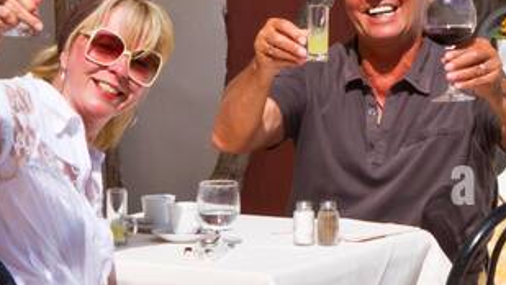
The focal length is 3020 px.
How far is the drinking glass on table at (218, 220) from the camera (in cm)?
655.1
